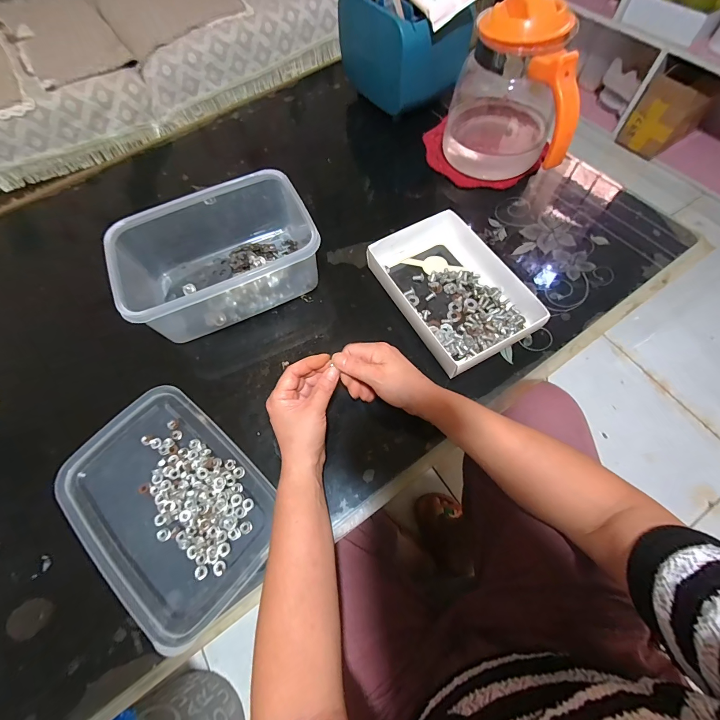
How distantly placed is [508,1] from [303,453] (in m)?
0.58

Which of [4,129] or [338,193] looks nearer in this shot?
[338,193]

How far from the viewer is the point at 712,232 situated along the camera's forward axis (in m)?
1.14

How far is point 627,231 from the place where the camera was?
19.61 inches

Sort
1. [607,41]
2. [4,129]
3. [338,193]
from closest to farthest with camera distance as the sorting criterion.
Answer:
[338,193]
[4,129]
[607,41]

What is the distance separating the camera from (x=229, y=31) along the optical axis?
90.8 centimetres

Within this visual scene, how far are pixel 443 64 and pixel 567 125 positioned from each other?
0.26m

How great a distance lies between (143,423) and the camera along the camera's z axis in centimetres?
40.5

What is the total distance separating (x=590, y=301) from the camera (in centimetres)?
45.1

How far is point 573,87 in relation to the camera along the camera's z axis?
1.329 feet

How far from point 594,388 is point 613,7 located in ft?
3.83

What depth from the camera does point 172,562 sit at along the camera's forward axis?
0.34 metres

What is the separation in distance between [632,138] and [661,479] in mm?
1139

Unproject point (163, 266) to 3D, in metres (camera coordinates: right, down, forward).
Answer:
(-0.286, -0.135, 0.494)

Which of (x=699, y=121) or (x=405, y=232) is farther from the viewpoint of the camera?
(x=699, y=121)

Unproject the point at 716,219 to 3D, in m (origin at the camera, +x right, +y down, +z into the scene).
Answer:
(1.185, -0.467, 1.137)

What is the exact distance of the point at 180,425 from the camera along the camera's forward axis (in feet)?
1.33

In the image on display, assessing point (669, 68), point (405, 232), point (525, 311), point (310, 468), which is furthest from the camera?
point (669, 68)

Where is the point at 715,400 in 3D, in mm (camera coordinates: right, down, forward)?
(930, 106, 885)

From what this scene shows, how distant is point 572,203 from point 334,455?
0.51 m

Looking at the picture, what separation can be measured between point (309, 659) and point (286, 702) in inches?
1.10

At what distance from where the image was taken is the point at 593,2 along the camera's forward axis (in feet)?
3.79

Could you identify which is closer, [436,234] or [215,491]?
[215,491]
